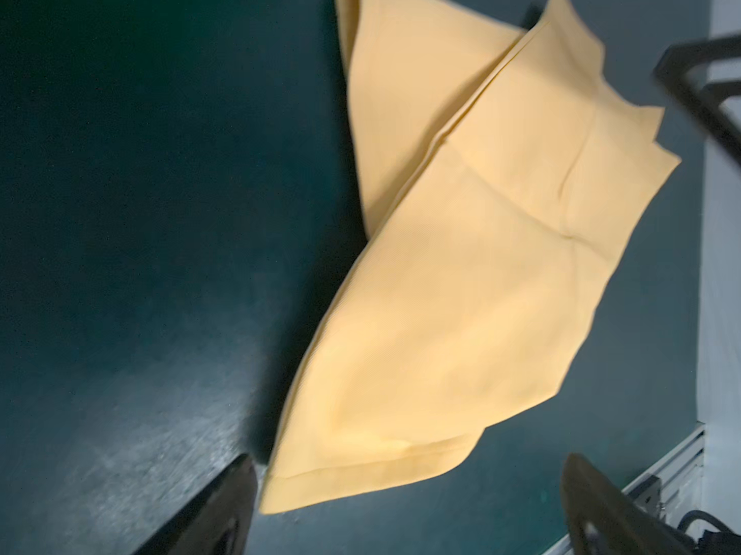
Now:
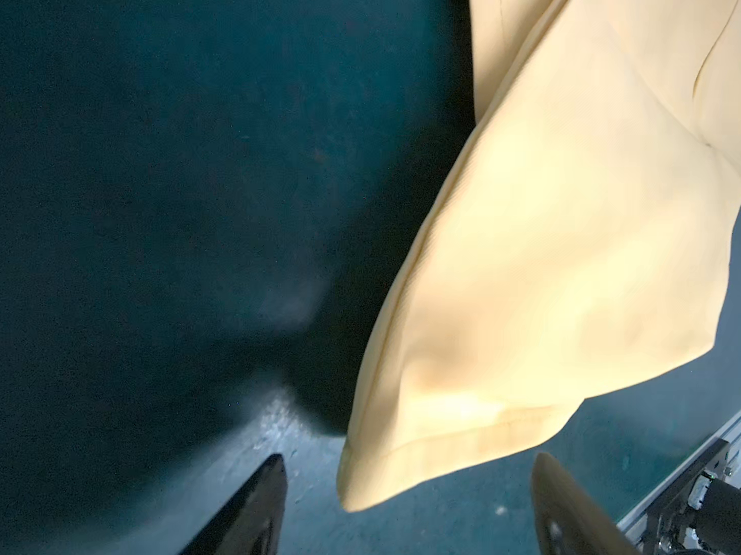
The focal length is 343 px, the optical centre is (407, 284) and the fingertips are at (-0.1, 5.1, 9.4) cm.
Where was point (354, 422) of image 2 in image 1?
[272, 455]
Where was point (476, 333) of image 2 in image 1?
[365, 390]
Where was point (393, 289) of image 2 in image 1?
[300, 365]
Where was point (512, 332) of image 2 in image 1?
[392, 390]
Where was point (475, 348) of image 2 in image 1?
[364, 401]
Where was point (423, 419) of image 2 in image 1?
[334, 453]
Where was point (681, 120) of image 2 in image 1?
[545, 221]
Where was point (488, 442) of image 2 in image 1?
[394, 472]
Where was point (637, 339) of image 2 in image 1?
[490, 390]
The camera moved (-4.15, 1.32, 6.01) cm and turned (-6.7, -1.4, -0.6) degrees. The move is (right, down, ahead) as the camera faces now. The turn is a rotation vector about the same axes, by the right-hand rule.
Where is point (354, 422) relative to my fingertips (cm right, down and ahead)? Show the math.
Match in image 1: (272, 455)
Lens distortion: small
Corrected for the turn = (272, 455) rotated by (6.7, 1.4, 0.6) degrees = (286, 405)
Disparity in x = 286 - 354 = -68 px
Pixels from centre = 286 - 407 = -121 px
Depth = (focal length * move right - pixels from centre * move ahead) / disparity = (343 * (-4.15) - (-121) * 6.01) / (-68) = (-1423.45 - (-727.21)) / (-68) = -696.24 / (-68) = 10.2 cm
Right of the camera ~ -1.6 cm
Down from the camera ~ 3.8 cm
Offset = (right, down, depth) - fingertips = (-1.6, 3.8, 10.2) - (-0.1, 5.1, 9.4) = (-1.5, -1.3, 0.8) cm
Between the fingers? maybe
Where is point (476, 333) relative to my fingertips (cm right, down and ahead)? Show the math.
Match in image 1: (365, 390)
Lens distortion: small
Corrected for the turn = (365, 390) rotated by (6.7, 1.4, 0.6) degrees = (374, 347)
Disparity in x = 374 - 476 = -102 px
Pixels from centre = 374 - 407 = -33 px
Depth = (focal length * move right - pixels from centre * move ahead) / disparity = (343 * (-4.15) - (-33) * 6.01) / (-102) = (-1423.45 - (-198.33)) / (-102) = -1225.12 / (-102) = 12.0 cm
Right of the camera = (x - centre x) * depth / focal length = (476 - 407) * 12.0 / 343 = 2.4 cm
Down from the camera = (y - centre y) * depth / focal length = (333 - 284) * 12.0 / 343 = 1.7 cm
Offset = (right, down, depth) - fingertips = (2.4, 1.7, 12.0) - (-0.1, 5.1, 9.4) = (2.5, -3.4, 2.6) cm
Between the fingers? no
